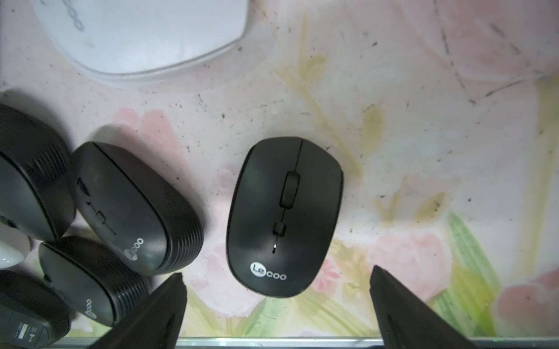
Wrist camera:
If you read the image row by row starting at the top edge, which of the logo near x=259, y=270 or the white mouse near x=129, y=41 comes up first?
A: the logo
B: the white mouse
B
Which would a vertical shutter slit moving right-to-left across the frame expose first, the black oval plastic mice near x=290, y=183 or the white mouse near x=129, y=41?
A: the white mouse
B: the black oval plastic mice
B
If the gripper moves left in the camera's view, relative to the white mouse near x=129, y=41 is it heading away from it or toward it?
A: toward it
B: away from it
A
